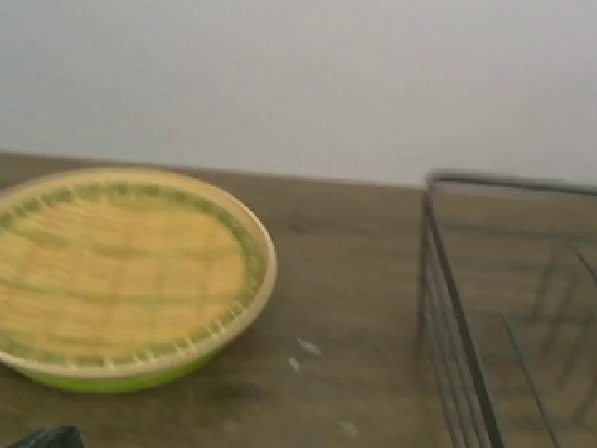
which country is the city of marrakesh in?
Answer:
morocco
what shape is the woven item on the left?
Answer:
round and shallow
Depth estimate for the plate at pixel (103, 267), please. (Unit: m) A rough figure will do.
Answer:
The camera is 0.44 m from the plate at pixel (103, 267).
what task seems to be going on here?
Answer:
maybe moving things between containers on a table
How far does the camera sit from the surface at (72, 387)? (Unit: m) A rough figure will do.
Answer:
Maybe 0.37 m.
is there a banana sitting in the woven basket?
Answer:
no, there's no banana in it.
